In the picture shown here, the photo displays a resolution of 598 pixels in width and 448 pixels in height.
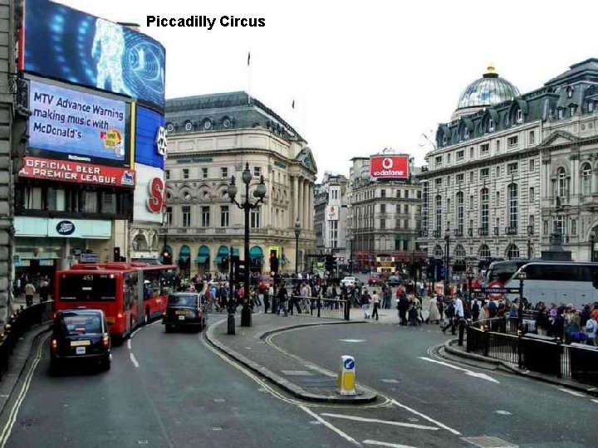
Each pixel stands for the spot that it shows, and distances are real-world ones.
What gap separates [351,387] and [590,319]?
39.1 ft

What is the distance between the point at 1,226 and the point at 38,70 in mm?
33217

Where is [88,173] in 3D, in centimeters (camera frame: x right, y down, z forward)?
(-1598, -381, 5797)

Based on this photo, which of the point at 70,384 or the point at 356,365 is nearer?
the point at 70,384

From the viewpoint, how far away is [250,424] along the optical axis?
1365 cm

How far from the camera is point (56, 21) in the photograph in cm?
5659

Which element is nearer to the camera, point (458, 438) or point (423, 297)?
point (458, 438)

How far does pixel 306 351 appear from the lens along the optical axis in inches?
1046

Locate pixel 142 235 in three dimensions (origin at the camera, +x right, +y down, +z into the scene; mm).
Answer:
(-15366, 1100, 74938)

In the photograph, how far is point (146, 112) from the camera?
218 ft

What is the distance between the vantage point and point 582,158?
79.5m

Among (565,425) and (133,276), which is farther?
(133,276)

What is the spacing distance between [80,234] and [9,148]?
111 ft

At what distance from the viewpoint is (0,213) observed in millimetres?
25594

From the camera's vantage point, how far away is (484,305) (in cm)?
3722

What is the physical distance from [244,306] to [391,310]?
1861 centimetres

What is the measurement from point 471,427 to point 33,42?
165 feet

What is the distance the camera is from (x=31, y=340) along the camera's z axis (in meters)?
27.2

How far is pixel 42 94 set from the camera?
55406 millimetres

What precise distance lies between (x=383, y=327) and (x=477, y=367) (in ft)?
50.2

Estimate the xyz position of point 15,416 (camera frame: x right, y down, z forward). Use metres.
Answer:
(-5.38, 3.65, 14.49)

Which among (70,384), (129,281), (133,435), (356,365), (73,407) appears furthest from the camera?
(129,281)

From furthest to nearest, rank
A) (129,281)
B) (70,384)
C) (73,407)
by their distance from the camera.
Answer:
(129,281)
(70,384)
(73,407)
